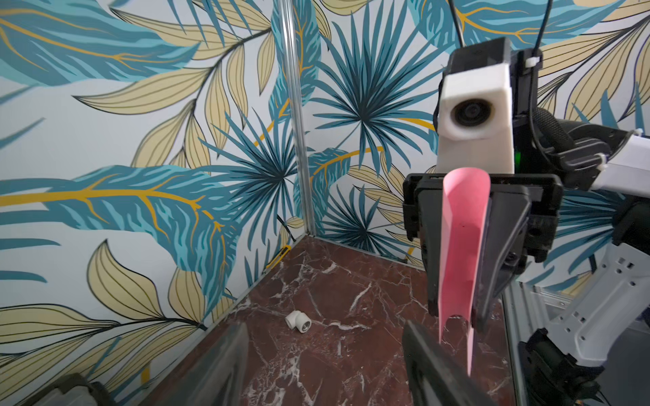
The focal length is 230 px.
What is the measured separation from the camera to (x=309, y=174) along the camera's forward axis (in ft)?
3.151

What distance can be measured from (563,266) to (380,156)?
594mm

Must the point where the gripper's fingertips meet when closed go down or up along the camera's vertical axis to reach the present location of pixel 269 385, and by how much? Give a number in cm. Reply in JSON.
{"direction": "down", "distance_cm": 34.1}

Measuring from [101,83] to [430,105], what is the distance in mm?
739

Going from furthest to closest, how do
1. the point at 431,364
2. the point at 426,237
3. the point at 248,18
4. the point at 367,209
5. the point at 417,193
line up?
the point at 367,209
the point at 248,18
the point at 417,193
the point at 426,237
the point at 431,364

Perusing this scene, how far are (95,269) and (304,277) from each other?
20.95 inches

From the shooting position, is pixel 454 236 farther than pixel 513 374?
No

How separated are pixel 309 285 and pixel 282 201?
0.316 metres

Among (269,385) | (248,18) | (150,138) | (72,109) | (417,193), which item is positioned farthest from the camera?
(248,18)

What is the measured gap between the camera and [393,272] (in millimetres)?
789

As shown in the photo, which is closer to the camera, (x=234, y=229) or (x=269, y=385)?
(x=269, y=385)

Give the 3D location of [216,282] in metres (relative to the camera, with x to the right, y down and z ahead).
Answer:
(-0.325, 0.225, 0.680)

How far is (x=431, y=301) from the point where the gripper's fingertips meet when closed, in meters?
0.073

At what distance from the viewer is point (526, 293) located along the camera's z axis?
2.211 feet

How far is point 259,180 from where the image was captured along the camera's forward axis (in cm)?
77.5

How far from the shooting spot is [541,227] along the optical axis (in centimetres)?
15.6

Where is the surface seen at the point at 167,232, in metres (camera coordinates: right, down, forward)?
(-0.377, 0.070, 0.544)

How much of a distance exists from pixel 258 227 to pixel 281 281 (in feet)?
0.636

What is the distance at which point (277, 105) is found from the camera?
0.791 m

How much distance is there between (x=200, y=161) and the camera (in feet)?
1.929

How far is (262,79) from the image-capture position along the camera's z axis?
2.349 ft

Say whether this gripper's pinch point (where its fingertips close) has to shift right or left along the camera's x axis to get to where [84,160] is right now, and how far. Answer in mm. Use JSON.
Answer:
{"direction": "left", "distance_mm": 428}

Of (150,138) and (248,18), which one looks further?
(248,18)

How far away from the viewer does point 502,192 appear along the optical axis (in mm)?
152

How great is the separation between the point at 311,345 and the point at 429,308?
547 millimetres

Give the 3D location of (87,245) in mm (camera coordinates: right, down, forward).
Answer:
(-443, 75, 421)

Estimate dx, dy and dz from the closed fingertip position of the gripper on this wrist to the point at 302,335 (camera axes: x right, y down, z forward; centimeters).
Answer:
(-5.9, 28.8, 51.9)
